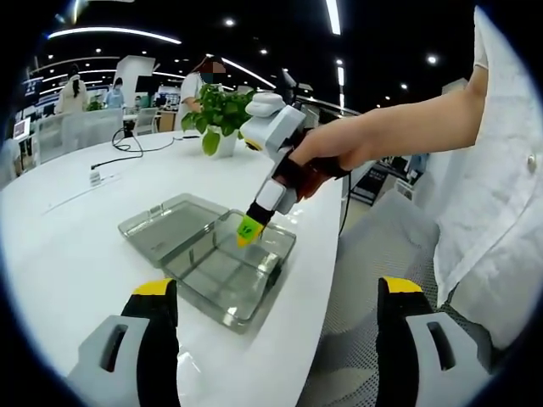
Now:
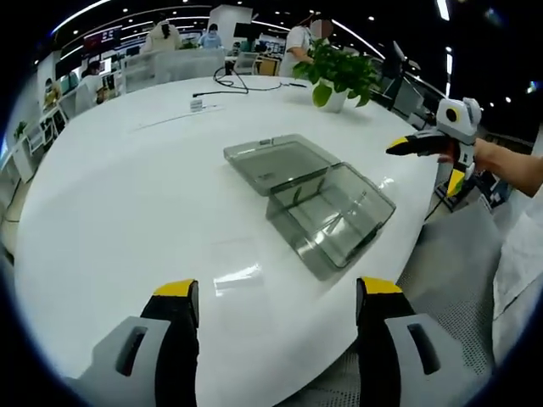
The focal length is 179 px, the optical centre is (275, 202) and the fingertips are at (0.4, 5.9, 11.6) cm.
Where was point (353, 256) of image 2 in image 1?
[262, 301]
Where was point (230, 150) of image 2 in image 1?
[123, 226]
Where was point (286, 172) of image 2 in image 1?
[177, 237]
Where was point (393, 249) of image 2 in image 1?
[312, 276]
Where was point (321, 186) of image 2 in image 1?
[216, 241]
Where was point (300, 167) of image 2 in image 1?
[192, 227]
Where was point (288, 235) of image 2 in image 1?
[191, 301]
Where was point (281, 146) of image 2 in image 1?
[172, 209]
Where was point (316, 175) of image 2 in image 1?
[204, 232]
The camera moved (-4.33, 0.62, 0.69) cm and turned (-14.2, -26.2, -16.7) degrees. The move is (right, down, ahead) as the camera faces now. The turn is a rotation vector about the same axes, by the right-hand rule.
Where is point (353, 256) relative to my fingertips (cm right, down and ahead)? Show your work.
Match in image 1: (262, 301)
Lens distortion: too large to triangulate
Estimated depth ≈ 16.4 cm
Right of the camera ≈ 7.9 cm
Down from the camera ≈ 5.5 cm
From the fingertips = (right, down, depth) - fingertips = (7.9, 5.5, 16.4) - (0.4, 5.9, 11.6) = (7.5, -0.4, 4.8) cm
If I closed now, would that point be between the fingertips? no
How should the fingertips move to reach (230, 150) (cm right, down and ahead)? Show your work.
Match in image 1: (123, 226)
Lens distortion: too large to triangulate
Estimated depth ≈ 27.0 cm
Right of the camera ≈ -7.2 cm
Down from the camera ≈ -8.3 cm
From the fingertips = (right, down, depth) - fingertips = (-7.2, -8.3, 27.0) - (0.4, 5.9, 11.6) = (-7.6, -14.2, 15.4) cm
If I closed now, would that point be between the fingertips? no
